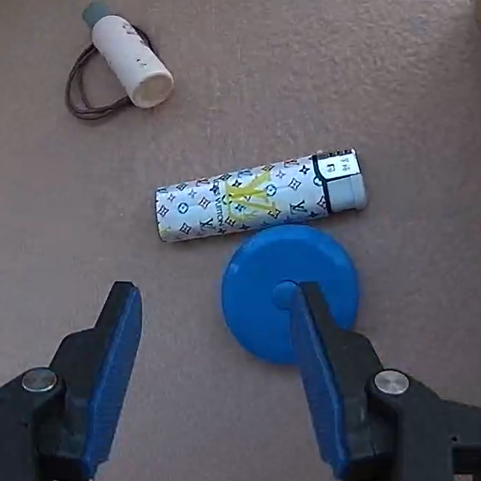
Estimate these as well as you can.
<question>With the origin at the patterned white lighter and x increasing to the left in the image, is the white bottle @ x=139, y=69's x coordinate negative or positive?</question>
<answer>positive</answer>
<question>Using only one horizontal arrow key, which one, right or left, walks a crosshair from the white bottle @ x=139, y=69 onto the patterned white lighter?</question>
<answer>right</answer>
<question>Suppose the picture is drawn on a screen starting at its top row. Which shows up first, the white bottle @ x=139, y=69 or the patterned white lighter?</question>
<answer>the white bottle</answer>
